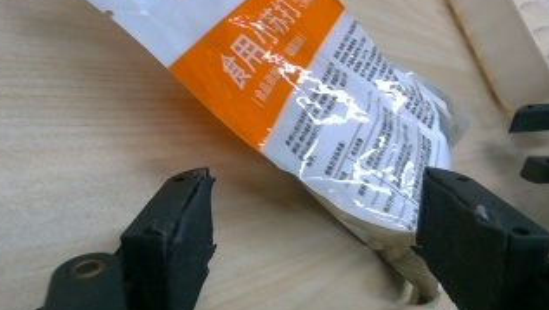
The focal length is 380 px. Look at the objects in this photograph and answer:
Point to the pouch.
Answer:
(326, 90)

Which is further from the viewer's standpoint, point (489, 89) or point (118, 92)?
point (489, 89)

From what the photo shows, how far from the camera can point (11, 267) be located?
0.105m

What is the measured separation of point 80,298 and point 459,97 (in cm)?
29.7

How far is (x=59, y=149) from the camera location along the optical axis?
4.88 inches

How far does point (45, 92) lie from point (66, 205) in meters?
0.038

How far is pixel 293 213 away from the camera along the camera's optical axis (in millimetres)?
158

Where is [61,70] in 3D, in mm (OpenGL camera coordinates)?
(-73, 29, -132)

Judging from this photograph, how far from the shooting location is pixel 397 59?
0.826 feet

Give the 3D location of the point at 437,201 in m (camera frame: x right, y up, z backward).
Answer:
(0.039, -0.011, -0.089)

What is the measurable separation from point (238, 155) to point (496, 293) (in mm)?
109

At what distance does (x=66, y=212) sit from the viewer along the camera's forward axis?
0.386 feet

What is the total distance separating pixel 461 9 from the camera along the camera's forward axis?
365 mm

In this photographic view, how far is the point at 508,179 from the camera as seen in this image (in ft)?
0.929

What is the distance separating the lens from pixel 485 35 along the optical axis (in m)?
0.351

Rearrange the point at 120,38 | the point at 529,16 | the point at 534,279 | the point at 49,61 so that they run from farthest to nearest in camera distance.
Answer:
the point at 529,16, the point at 120,38, the point at 49,61, the point at 534,279

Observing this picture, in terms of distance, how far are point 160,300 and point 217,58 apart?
3.34 inches

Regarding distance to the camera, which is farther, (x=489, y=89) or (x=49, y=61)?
(x=489, y=89)
